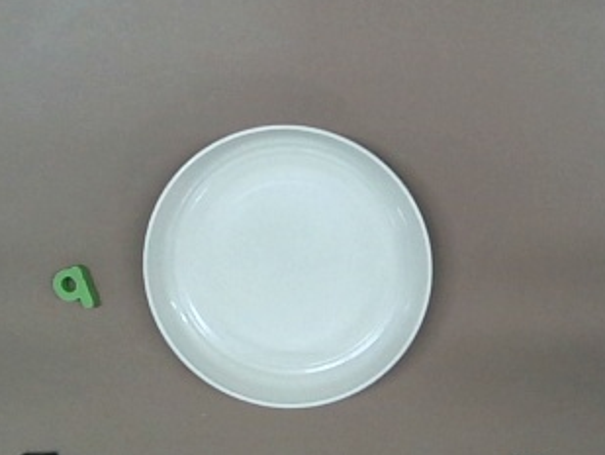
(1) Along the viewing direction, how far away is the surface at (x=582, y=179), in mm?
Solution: Around 515 mm.
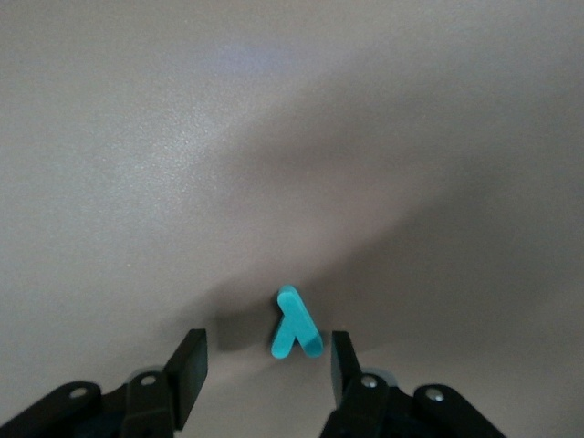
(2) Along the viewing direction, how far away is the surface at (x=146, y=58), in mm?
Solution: Around 147 mm.
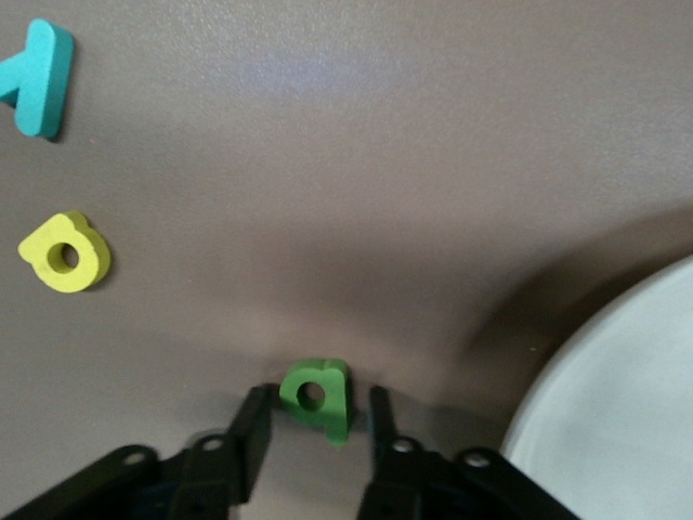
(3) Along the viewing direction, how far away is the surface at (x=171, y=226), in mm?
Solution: Around 147 mm.
